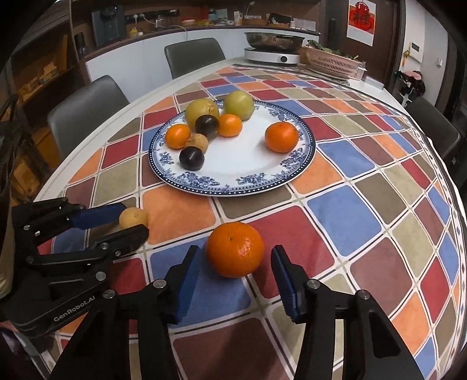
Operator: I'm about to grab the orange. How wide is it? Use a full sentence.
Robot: The orange is approximately 38 mm in width.
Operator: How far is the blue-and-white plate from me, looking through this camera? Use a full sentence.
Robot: From where the picture was taken, the blue-and-white plate is about 191 mm away.
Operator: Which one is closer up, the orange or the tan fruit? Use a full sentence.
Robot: Of the orange and the tan fruit, the lower depth value goes to the orange.
